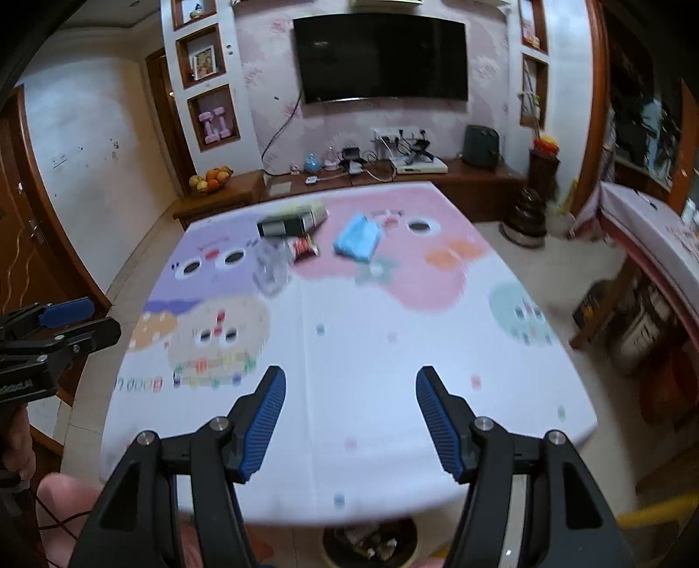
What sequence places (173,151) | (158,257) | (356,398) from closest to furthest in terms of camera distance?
1. (356,398)
2. (158,257)
3. (173,151)

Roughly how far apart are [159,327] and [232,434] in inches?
15.91

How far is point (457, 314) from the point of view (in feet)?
1.077

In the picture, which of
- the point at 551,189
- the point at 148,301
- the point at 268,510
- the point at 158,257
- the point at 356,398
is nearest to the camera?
the point at 268,510

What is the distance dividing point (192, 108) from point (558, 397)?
6.439ft

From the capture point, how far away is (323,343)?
1.043 feet

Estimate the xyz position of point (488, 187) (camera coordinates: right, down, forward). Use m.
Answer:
(0.888, -0.734, 1.444)

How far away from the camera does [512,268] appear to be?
1.330 metres

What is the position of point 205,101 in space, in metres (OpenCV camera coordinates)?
(-0.890, -1.221, 1.110)

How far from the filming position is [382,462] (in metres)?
0.216

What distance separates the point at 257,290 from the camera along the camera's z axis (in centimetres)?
39.5

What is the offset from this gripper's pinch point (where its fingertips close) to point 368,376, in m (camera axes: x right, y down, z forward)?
(0.018, 0.045, 0.154)

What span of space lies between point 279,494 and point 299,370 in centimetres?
14.2

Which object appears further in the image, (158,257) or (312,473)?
(158,257)

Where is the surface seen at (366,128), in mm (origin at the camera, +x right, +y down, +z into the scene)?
(102, -1123, 1475)

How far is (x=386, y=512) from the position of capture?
0.598 ft

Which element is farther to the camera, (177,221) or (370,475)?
(177,221)

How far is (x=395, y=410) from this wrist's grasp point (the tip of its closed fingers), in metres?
0.150

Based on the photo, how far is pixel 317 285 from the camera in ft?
1.277

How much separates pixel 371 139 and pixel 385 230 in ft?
4.630

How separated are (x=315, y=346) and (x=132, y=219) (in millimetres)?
2671

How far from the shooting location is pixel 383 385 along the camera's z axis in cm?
27.3

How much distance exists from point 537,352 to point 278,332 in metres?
0.333

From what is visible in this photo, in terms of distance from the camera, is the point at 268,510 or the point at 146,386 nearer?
the point at 268,510

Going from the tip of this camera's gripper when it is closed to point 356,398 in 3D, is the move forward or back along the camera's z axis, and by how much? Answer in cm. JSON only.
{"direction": "forward", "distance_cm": 13.6}

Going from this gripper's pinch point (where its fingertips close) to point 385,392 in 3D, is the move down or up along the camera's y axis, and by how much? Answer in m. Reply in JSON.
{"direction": "down", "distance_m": 0.059}

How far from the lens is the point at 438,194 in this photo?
579 millimetres
